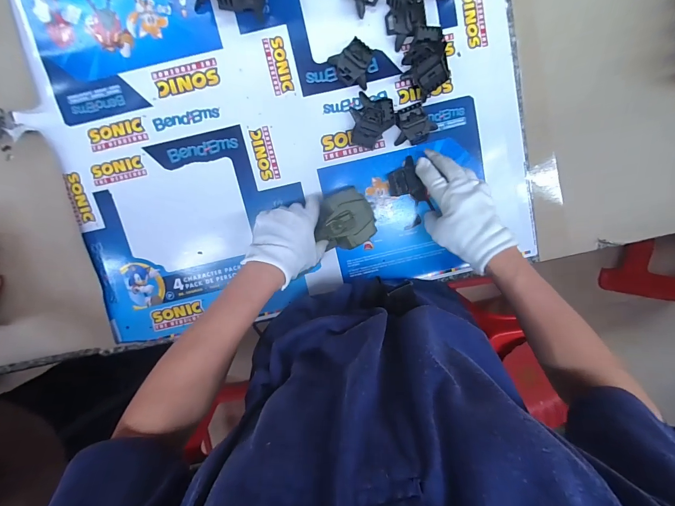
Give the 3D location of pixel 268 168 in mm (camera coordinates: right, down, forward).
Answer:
(-106, -131, 501)

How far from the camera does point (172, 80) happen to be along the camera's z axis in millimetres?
480

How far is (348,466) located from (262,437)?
6.2 cm

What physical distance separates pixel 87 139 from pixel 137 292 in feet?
0.795

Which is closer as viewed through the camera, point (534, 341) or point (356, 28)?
point (534, 341)

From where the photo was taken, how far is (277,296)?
0.540 meters

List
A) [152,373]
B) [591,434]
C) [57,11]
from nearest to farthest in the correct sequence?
[591,434]
[152,373]
[57,11]

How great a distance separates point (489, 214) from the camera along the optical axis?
0.412 meters

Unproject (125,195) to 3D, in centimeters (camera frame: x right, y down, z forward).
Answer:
(-32.7, -8.9, 50.0)

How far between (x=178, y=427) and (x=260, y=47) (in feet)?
1.640

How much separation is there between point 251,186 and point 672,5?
68.2 centimetres

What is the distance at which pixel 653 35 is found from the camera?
1.621 feet

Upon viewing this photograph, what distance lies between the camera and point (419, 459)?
6.57 inches

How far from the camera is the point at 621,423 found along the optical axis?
0.773 ft

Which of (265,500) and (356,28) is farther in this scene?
(356,28)

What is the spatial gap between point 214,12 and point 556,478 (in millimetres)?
626

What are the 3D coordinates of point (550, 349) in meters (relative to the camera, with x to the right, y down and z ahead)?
(0.238, 0.108, 0.349)

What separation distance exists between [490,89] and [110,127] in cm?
57.5

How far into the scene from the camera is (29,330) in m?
0.550

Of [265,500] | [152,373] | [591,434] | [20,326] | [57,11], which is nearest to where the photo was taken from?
[265,500]

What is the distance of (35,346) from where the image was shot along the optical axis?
21.69 inches

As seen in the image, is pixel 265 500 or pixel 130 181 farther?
pixel 130 181

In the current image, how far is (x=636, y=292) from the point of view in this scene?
1.090 metres
